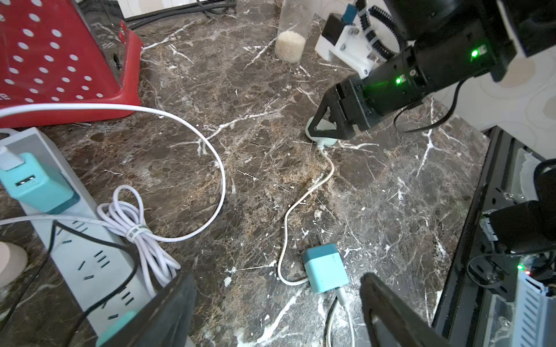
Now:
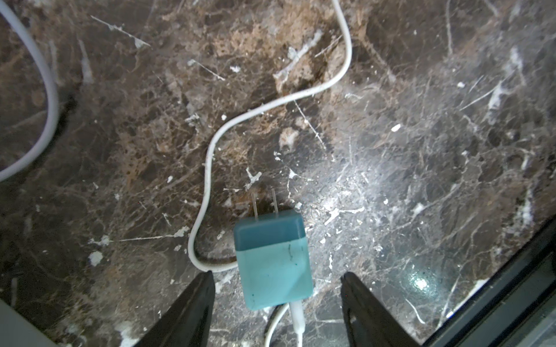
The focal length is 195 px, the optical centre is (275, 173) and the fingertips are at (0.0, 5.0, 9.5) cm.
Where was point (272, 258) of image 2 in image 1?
[326, 261]
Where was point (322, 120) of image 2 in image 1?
[331, 206]
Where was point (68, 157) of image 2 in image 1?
[221, 225]
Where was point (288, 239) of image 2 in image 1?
[331, 252]
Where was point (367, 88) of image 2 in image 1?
[346, 193]
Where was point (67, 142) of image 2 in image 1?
[221, 218]
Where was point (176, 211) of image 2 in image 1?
[270, 251]
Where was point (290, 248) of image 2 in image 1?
[333, 257]
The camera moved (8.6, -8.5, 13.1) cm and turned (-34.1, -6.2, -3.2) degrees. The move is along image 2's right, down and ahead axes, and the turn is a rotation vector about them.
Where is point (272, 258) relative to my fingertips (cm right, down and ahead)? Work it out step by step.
Same point in image 1: (326, 261)
Lens distortion: small
Corrected for the turn = (326, 261) rotated by (34.1, 6.2, 3.2) degrees = (343, 143)
Parallax in y = 143 - 258 = -115 px
Pixels from centre = 143 - 173 = -30 px
Depth = (focal length · move down - pixels from centre · move ahead) / parallax = (195 · (-8.5) - (-30) · 13.1) / (-115) = (-1657.5 - (-393)) / (-115) = -1264.5 / (-115) = 11.0 cm
Right of the camera ≈ -0.2 cm
Down from the camera ≈ 4.5 cm
Offset = (right, down, depth) - fingertips = (-0.2, 4.5, 11.0) - (0.0, 5.0, 9.5) = (-0.2, -0.5, 1.5) cm
Between the fingers? no
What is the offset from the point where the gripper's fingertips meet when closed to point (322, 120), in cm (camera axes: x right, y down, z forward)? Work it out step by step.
Same point in image 1: (331, 206)
Lens distortion: small
Corrected for the turn = (331, 206) rotated by (34.1, 6.2, 3.2) degrees = (362, 87)
Parallax in x = 362 - 322 = 40 px
Pixels from centre = 362 - 275 = 87 px
Depth = (focal length · move right - pixels from centre · move ahead) / parallax = (195 · 8.6 - 87 · 13.1) / 40 = (1677 - 1139.7) / 40 = 537.3 / 40 = 13.4 cm
Right of the camera ≈ 3.2 cm
Down from the camera ≈ -3.4 cm
Offset = (right, down, depth) - fingertips = (3.2, -3.4, 13.4) - (0.0, 5.0, 9.5) = (3.2, -8.4, 3.9) cm
Between the fingers? no
